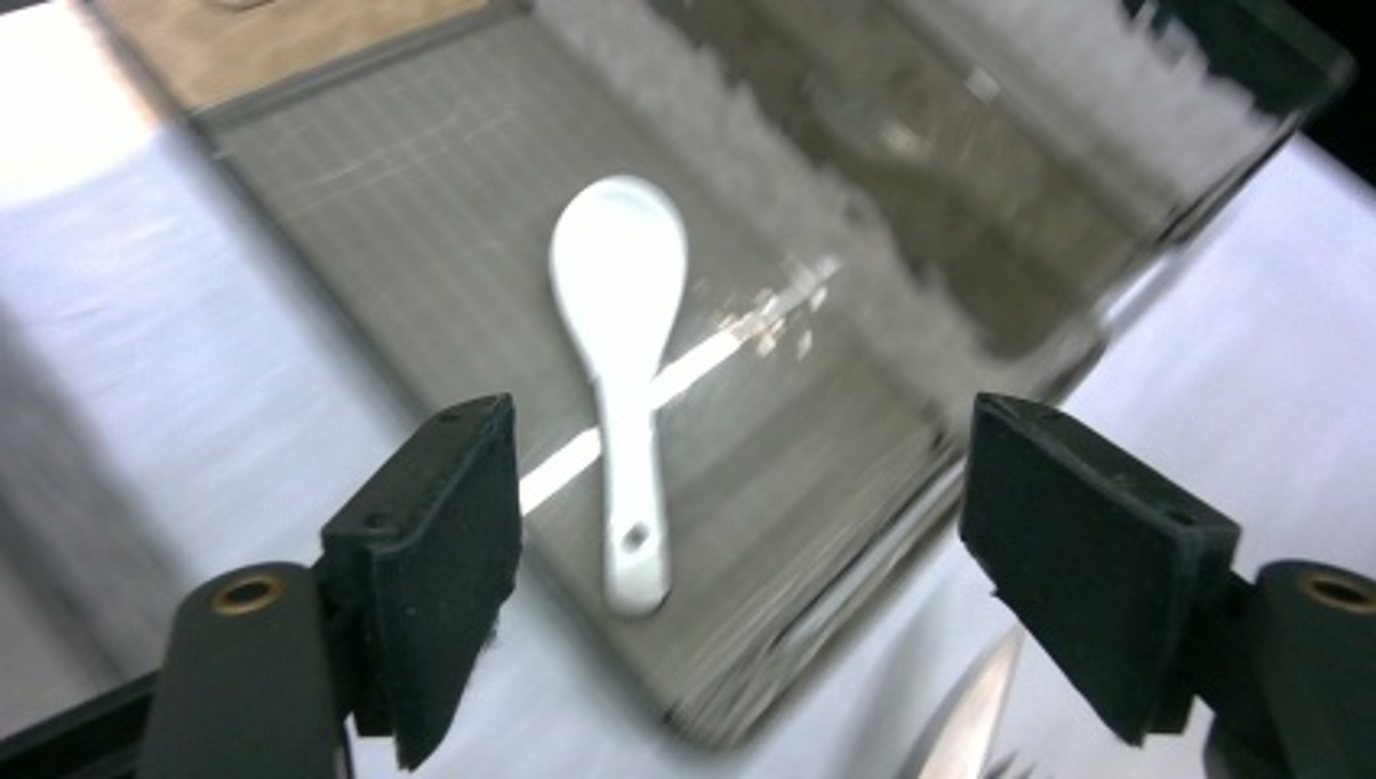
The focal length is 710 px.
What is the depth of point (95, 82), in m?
0.241
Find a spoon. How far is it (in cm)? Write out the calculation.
Position in the image: (618, 248)
Opposite edges: (619, 176), (619, 611)
Size in pixels = 611 − 176 = 435 px
Actual size ≈ 13.7 cm
Depth = focal length × actual size / size in pixels = 710 × 13.7 / 435 = 22.4 cm
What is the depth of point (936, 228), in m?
0.293
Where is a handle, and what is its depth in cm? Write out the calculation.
Position in the image: (637, 530)
Opposite edges: (630, 380), (638, 613)
Size in pixels = √((638 − 630)² + (613 − 380)²) = 233 px
Actual size ≈ 6.9 cm
Depth = focal length × actual size / size in pixels = 710 × 6.9 / 233 = 21.0 cm
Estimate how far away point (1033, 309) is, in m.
0.286
